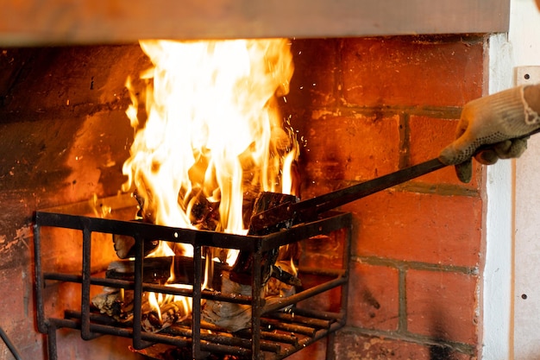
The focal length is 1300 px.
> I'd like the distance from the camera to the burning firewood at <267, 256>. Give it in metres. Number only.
1.82
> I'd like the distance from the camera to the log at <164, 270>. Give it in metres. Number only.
1.92
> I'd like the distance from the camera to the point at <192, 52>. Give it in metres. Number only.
1.99
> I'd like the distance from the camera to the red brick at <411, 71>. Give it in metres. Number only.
1.92
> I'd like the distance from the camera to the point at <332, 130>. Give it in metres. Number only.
1.99
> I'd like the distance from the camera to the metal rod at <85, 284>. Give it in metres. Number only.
1.89
